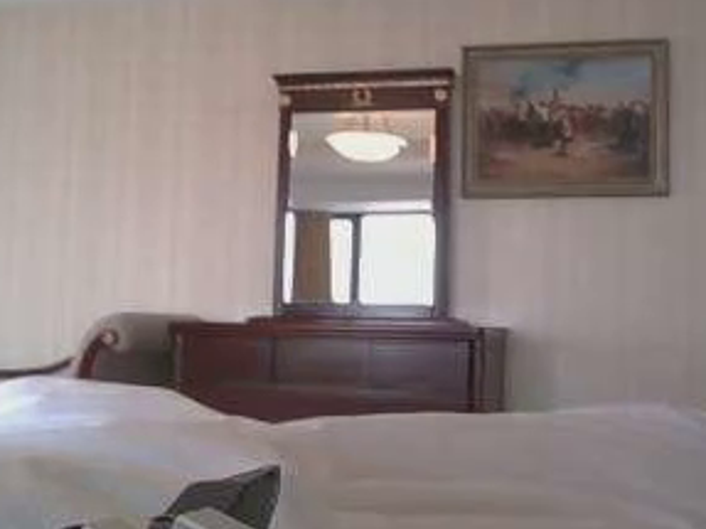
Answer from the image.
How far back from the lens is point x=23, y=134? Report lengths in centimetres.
Around 419.8 centimetres.
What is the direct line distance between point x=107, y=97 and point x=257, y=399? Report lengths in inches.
The distance is about 60.1 inches.
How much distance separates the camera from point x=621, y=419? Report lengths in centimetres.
Its depth is about 99.4 centimetres.
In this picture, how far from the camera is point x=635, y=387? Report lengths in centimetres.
About 339.5 centimetres.
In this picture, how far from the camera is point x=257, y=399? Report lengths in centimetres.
Somewhere near 335.0 centimetres.
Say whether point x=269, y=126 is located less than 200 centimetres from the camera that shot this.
nope
